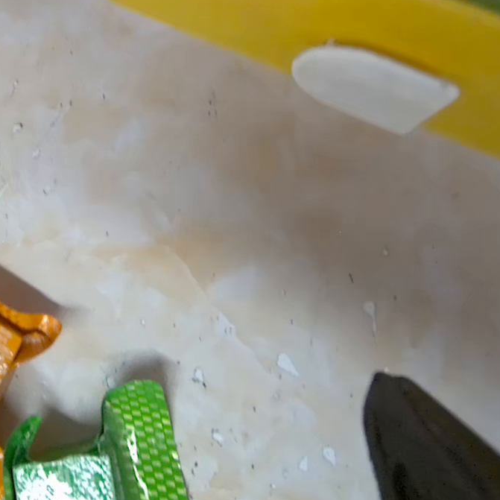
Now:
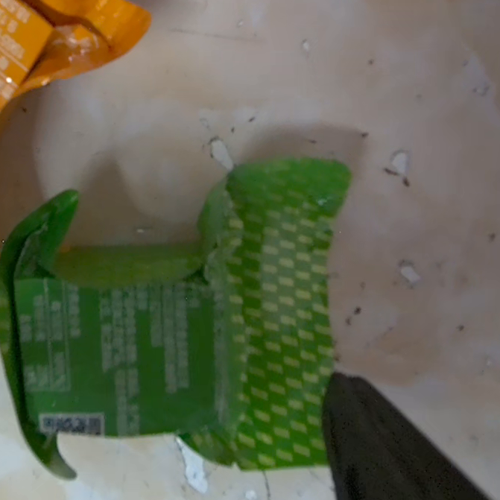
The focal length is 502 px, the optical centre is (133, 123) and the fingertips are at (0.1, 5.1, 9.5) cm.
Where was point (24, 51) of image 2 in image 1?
[10, 350]
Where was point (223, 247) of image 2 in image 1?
[115, 435]
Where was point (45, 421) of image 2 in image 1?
out of view
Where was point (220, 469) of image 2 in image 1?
out of view
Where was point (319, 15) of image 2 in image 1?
[146, 306]
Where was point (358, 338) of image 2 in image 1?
[200, 482]
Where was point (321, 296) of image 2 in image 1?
[175, 458]
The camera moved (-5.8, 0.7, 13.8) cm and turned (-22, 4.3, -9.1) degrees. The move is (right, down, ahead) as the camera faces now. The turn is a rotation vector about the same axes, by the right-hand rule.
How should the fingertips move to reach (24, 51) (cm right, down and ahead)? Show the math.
Match in image 1: (10, 350)
Lens distortion: small, but non-square pixels can throw off triangulation
Depth ≈ 9.3 cm
Right of the camera = (x − centre x) × depth / focal length = (24 − 133) × 9.3 / 502 = -2.0 cm
Down from the camera = (y − centre y) × depth / focal length = (51 − 123) × 9.3 / 502 = -1.3 cm
From the fingertips = (right, down, depth) − fingertips = (-2.0, -1.3, 9.3) − (0.1, 5.1, 9.5) = (-2.1, -6.4, -0.2) cm
Between the fingers? no
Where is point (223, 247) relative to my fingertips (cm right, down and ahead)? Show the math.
Match in image 1: (115, 435)
Lens distortion: small
Corrected for the turn = (115, 435) rotated by (22, -4.3, 9.1) degrees = (53, 204)
Shift in x = 53 − 223 = -170 px
Pixels from centre = 53 − 133 = -80 px
Depth = (focal length × move right − pixels from centre × move ahead) / shift = (502 × (-5.8) − (-80) × 13.8) / (-170) = (-2911.6 − (-1104)) / (-170) = -1807.6 / (-170) = 10.6 cm
Right of the camera ≈ 1.9 cm
Down from the camera ≈ 2.4 cm
From the fingertips = (right, down, depth) − fingertips = (1.9, 2.4, 10.6) − (0.1, 5.1, 9.5) = (1.8, -2.7, 1.1) cm
Between the fingers? no
